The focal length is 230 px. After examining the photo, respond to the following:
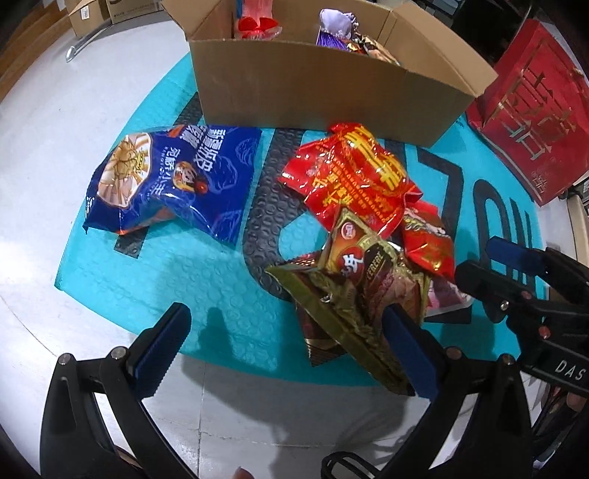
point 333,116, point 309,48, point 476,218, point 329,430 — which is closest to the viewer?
point 309,48

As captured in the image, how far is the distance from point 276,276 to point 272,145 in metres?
0.115

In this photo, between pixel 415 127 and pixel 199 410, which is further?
pixel 415 127

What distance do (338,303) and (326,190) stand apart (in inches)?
3.05

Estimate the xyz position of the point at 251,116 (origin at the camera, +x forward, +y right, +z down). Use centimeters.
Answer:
(16.0, -3.4, -9.8)

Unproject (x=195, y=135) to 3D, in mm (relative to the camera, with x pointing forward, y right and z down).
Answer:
(131, -66, -70)

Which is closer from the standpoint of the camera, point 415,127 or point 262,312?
point 262,312

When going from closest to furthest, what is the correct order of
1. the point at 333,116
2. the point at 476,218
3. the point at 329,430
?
the point at 329,430, the point at 333,116, the point at 476,218

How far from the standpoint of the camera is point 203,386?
0.121 meters

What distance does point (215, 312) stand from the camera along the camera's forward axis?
13.4cm

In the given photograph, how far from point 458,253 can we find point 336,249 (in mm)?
143

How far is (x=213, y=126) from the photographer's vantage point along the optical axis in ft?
0.507

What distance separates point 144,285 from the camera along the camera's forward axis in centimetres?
12.9

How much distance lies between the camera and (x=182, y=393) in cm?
11.7

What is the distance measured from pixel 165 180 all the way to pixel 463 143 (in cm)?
33.0

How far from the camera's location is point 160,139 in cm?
11.2

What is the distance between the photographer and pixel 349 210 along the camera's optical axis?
134mm

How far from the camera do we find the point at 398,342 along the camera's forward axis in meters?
0.088

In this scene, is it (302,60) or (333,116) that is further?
(333,116)

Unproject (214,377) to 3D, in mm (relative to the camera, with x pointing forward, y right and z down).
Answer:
(124, -53, 92)

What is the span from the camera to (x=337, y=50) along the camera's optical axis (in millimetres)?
100

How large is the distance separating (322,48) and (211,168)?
0.334ft

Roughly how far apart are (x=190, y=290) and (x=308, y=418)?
0.400ft
